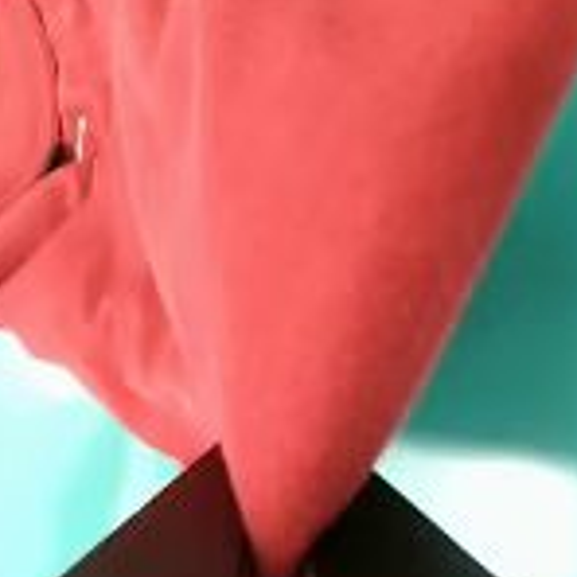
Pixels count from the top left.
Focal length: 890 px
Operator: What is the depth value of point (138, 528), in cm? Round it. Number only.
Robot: 12
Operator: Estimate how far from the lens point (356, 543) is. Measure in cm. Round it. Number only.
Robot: 12
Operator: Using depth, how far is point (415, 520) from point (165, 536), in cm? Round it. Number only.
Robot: 3
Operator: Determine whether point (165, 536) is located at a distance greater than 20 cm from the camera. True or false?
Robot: false
